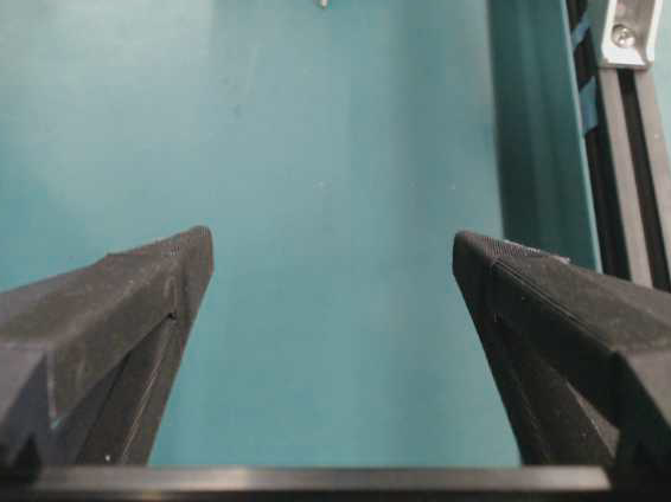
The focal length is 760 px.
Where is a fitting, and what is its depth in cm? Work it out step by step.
Location: (627, 7)
Opposite edges: (588, 3), (659, 17)
Size in pixels = √((659 - 588)² + (17 - 3)²) = 72 px
Physical size ≈ 2.5 cm
Depth = focal length × physical size / size in pixels = 760 × 2.5 / 72 = 26.4 cm
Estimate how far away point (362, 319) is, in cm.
25.7
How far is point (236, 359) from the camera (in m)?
0.248
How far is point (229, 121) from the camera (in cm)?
28.7
